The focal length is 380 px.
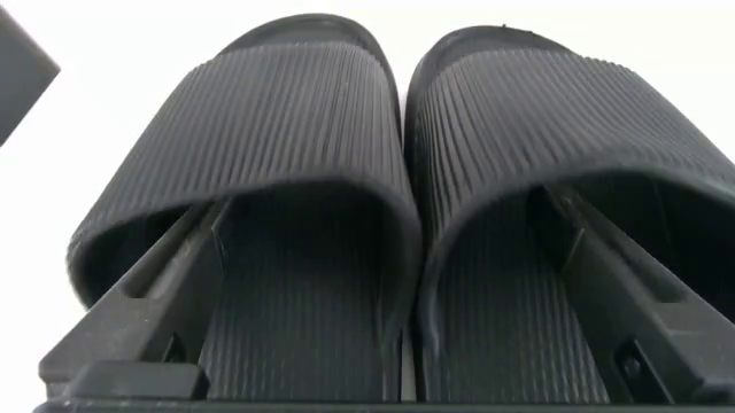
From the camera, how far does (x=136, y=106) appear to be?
0.740ft

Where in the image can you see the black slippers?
(298, 149)

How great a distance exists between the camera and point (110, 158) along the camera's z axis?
0.213m

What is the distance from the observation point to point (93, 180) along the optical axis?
0.682 ft
